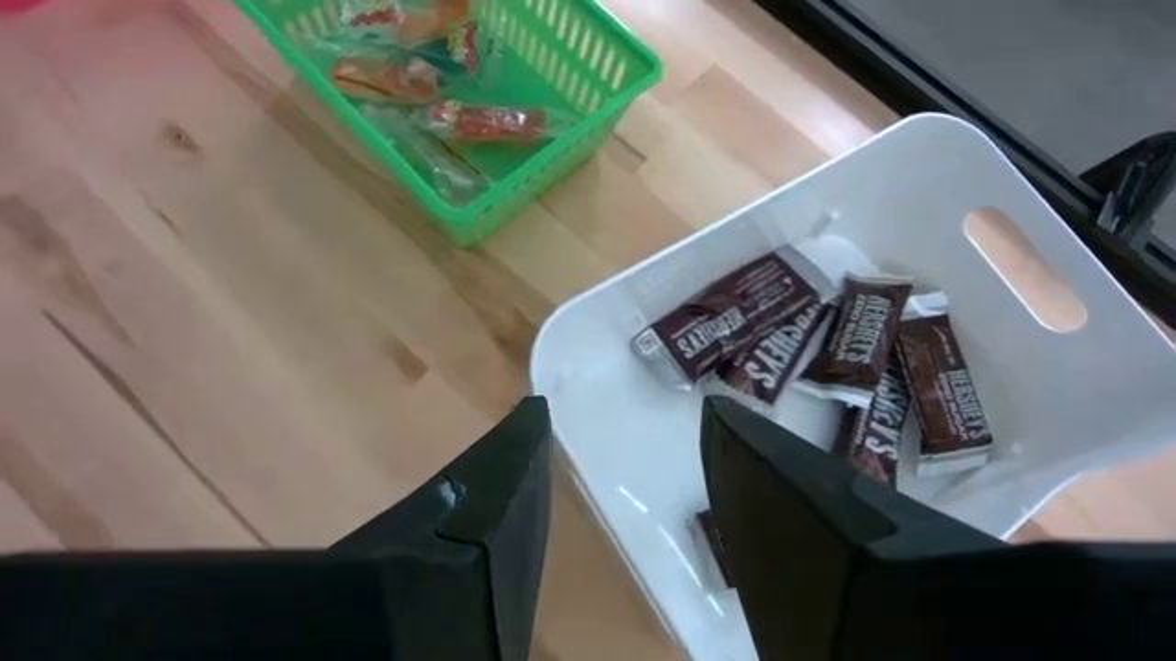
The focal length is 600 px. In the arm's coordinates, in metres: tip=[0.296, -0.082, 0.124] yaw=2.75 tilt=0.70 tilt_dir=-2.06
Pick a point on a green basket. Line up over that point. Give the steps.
Green basket: pixel (577, 67)
Where the gripper would land: (582, 487)
Gap right in the picture ≈ -0.006 m
Gap up in the picture ≈ 0.182 m
Picture right, in the arm's axes = (cos(yaw), sin(yaw)) = (cos(2.75), sin(2.75)) = (-0.924, 0.382)
Picture up, in the arm's axes = (-sin(yaw), cos(yaw)) = (-0.382, -0.924)
Move = gap right · picture right + gap up · picture up = -0.006 · (-0.924, 0.382) + 0.182 · (-0.382, -0.924) = (-0.064, -0.170) m
Target = tip + move = (0.296, -0.082) + (-0.064, -0.170) = (0.232, -0.252) m
Distance to move = √((-0.064)² + (-0.170)²) = 0.182 m
Lined up to begin with (within 0.02 m)? 0.182 ≥ 0.02, so no
